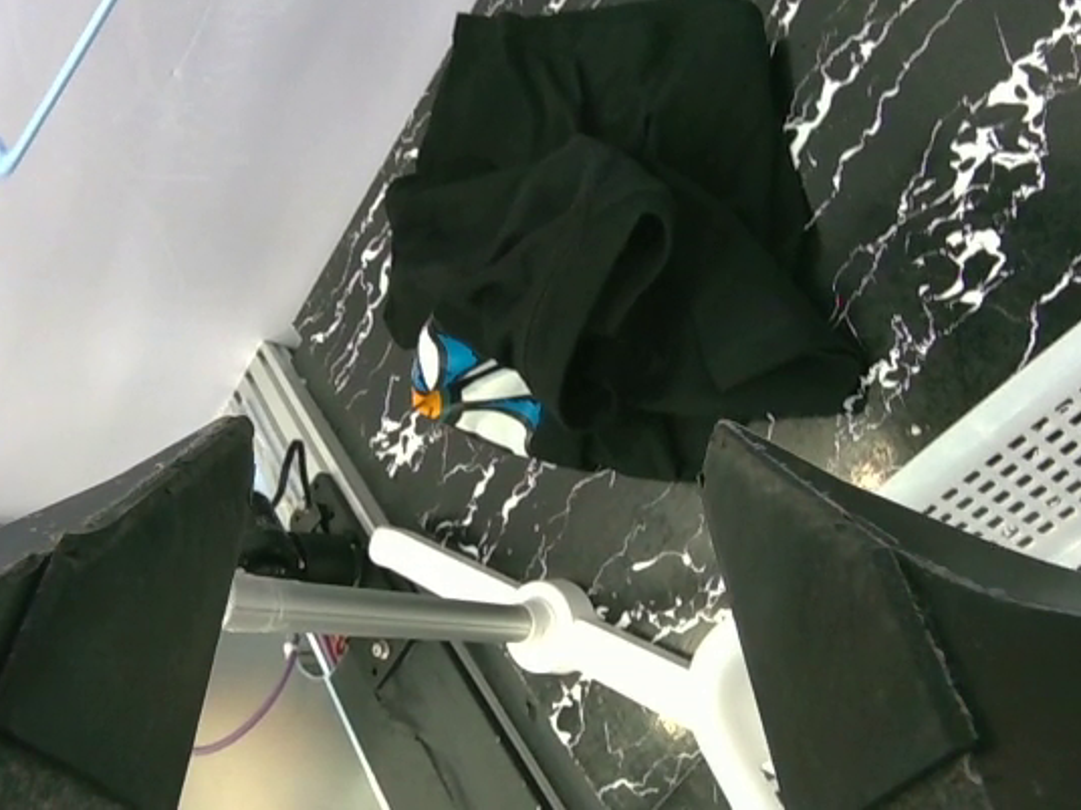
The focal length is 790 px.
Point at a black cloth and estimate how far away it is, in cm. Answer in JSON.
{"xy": [599, 214], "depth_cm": 40.0}
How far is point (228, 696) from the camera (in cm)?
77.9
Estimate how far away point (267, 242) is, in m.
0.83
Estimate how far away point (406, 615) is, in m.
0.42
